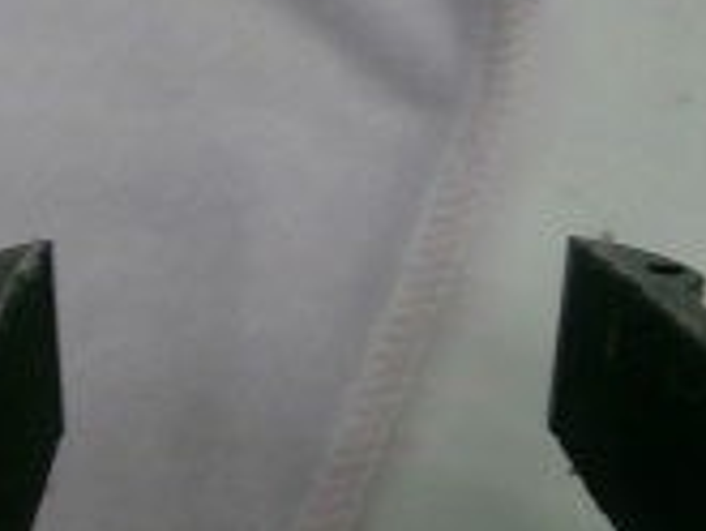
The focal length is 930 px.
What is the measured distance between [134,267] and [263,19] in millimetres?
53

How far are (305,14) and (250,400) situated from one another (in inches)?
2.85

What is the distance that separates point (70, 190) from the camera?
14.7cm

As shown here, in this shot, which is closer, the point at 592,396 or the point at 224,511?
the point at 592,396

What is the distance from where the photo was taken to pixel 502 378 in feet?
0.43

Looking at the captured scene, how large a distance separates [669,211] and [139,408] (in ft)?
0.27

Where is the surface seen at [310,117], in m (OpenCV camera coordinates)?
(-0.008, -0.024, 0.154)

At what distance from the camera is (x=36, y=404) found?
82 mm

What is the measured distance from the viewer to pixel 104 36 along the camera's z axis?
0.534 ft

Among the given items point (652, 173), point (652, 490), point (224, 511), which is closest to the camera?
point (652, 490)

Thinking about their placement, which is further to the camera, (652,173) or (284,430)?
(652,173)

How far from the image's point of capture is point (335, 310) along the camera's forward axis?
0.14 m

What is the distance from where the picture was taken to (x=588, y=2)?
0.17 meters

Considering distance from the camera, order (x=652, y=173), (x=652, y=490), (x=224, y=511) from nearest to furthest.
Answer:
(x=652, y=490), (x=224, y=511), (x=652, y=173)

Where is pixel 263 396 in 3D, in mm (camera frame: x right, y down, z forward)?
(-13, 18, 130)

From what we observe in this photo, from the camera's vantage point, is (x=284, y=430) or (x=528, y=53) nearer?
(x=284, y=430)

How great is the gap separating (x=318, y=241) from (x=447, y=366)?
0.088 feet

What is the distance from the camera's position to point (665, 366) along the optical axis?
82 millimetres

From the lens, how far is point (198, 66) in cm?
15.9

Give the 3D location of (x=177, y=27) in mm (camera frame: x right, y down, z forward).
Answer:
(-32, -42, 164)

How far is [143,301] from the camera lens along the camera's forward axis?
13.7 cm

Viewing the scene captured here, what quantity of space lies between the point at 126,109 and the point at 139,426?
0.06m

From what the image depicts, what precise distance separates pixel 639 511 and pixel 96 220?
0.304 ft
